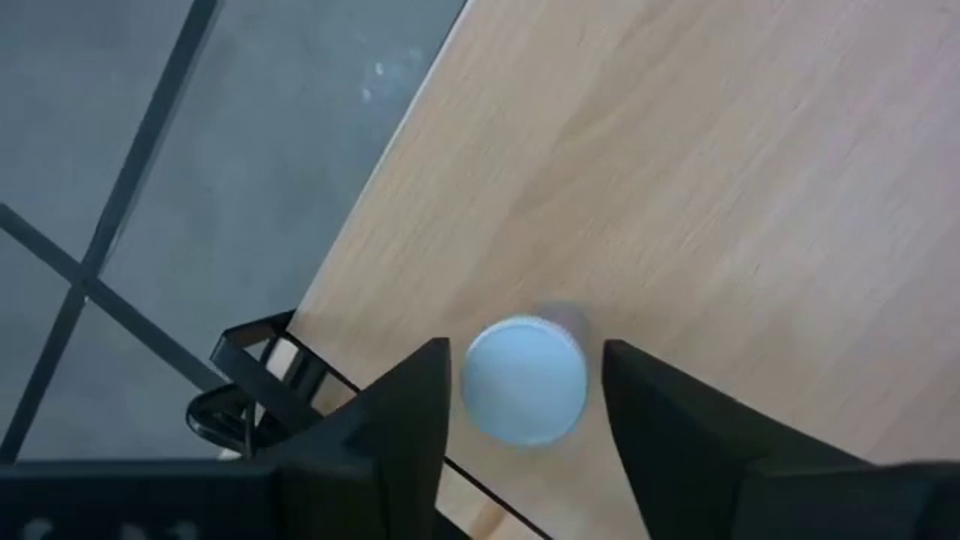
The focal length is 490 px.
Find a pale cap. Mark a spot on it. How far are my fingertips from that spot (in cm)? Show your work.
Where the fingertips would meet: at (529, 359), depth: about 11.0 cm
Pale cap: at (524, 381), depth: about 9.6 cm
Ahead = object depth - fingertip depth = 9.6 - 11.0 = -1.4 cm
Right of the fingertips: about -0.2 cm
Down from the fingertips: about 0.2 cm
Total distance = sqrt(ahead^2 + right^2 + down^2) = sqrt((-1.4)^2 + (-0.2)^2 + 0.2^2) = 1.4 cm
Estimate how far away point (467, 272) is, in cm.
16.3
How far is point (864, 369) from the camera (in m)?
0.14
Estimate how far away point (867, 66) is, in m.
0.13
